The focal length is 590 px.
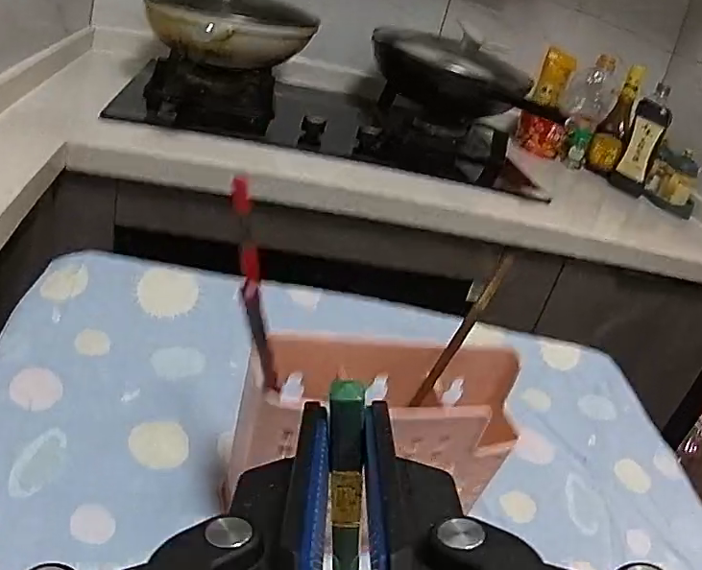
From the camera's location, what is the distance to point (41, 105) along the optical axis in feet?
2.621

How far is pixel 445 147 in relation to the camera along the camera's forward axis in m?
1.068

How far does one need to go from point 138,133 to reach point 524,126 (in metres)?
0.860

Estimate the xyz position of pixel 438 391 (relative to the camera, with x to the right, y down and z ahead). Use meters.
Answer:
(0.060, 0.073, 0.399)

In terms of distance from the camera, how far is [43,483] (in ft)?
1.166

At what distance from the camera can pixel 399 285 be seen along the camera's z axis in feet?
3.045

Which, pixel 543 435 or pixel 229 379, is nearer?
pixel 229 379

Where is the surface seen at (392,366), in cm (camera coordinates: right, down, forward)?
(2.7, 5.3, 38.5)

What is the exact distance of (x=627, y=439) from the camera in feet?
1.899

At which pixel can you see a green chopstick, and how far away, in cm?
[344, 504], 11.6 cm

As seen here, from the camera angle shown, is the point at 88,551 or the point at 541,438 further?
the point at 541,438

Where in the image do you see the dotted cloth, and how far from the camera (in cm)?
(112,370), 47.2 cm

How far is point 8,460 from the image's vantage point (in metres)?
0.359

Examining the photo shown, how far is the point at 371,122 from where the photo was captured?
1.107 metres

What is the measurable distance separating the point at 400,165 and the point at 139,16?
0.722 metres

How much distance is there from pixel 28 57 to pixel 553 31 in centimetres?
116.8

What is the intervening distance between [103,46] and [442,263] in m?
0.897

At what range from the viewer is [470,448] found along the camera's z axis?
14.17 inches

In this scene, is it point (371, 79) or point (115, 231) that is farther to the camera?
point (371, 79)

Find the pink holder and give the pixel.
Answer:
(470, 399)
